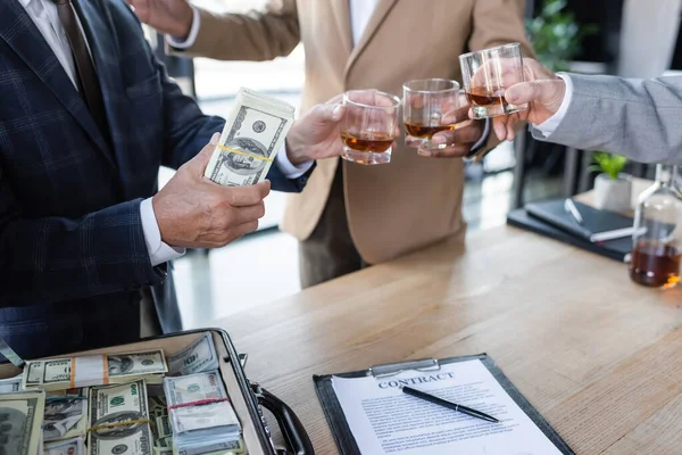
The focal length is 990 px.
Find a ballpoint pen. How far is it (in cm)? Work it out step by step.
Position in the image: (448, 404)
Edge pixels: (401, 388), (499, 422)
Size in pixels = √((499 − 401)² + (422 − 388)²) = 104 px
Actual size ≈ 11.7 cm
Depth = focal length × actual size ÷ size in pixels = 990 × 11.7 ÷ 104 = 111.4 cm
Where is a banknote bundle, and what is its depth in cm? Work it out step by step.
Position in the image: (94, 370)
Edge pixels: (22, 377), (165, 364)
Size in pixels = √((165 − 22)² + (377 − 364)²) = 144 px
Actual size ≈ 15.3 cm
Depth = focal length × actual size ÷ size in pixels = 990 × 15.3 ÷ 144 = 105.2 cm
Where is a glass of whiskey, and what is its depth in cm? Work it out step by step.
Position in the image: (369, 126)
Edge pixels: (365, 164), (373, 90)
Size in pixels = √((373 − 365)² + (164 − 90)²) = 74 px
Actual size ≈ 9.9 cm
Depth = focal length × actual size ÷ size in pixels = 990 × 9.9 ÷ 74 = 132.4 cm
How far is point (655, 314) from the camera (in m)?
1.329
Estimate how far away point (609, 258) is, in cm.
150.4
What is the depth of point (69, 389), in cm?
103.2
